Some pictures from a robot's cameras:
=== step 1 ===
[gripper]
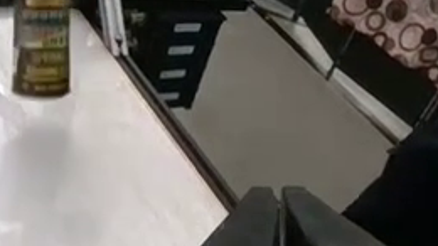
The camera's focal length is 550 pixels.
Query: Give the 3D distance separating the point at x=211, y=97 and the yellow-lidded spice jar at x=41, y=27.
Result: About 1.685 m
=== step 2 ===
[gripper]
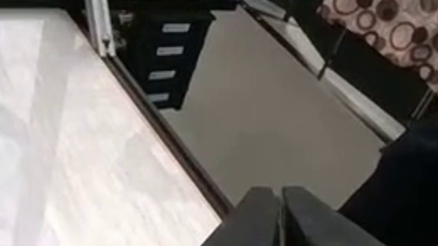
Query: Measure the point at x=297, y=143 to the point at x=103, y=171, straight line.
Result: About 1.627 m
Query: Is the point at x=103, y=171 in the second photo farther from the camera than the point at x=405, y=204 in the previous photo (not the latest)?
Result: No
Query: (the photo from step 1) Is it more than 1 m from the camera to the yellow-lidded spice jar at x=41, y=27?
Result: No
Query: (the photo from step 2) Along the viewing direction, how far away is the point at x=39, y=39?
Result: About 0.624 m
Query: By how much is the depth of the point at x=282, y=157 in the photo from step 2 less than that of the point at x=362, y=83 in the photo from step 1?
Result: 0.503 m
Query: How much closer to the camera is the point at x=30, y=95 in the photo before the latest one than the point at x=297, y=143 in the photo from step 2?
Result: 1.605 m
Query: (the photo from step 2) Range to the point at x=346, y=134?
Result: About 2.248 m
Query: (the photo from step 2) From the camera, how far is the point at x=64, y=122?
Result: About 0.525 m
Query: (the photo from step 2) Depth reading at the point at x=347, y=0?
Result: About 2.374 m
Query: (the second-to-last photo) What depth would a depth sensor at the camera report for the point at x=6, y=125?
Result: About 0.492 m
